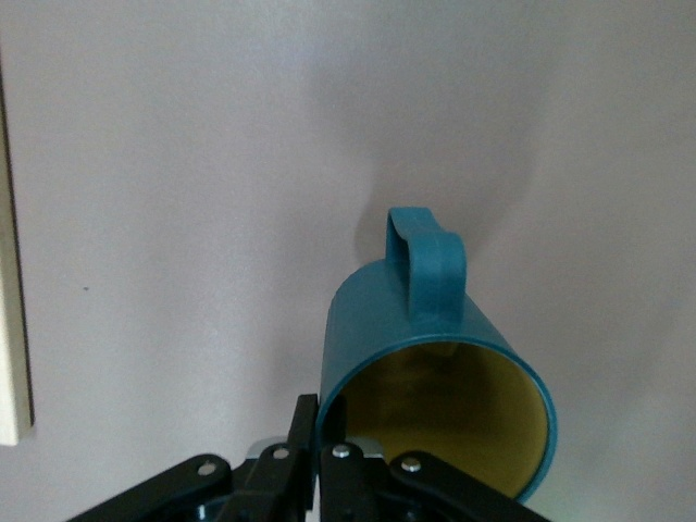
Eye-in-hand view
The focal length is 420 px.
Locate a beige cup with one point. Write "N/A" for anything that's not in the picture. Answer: N/A
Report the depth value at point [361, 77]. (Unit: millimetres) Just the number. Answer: 231
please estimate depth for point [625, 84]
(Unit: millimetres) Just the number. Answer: 236
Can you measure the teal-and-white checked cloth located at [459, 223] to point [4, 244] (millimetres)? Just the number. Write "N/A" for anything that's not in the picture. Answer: N/A
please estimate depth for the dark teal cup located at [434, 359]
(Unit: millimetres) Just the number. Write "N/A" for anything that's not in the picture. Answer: 223
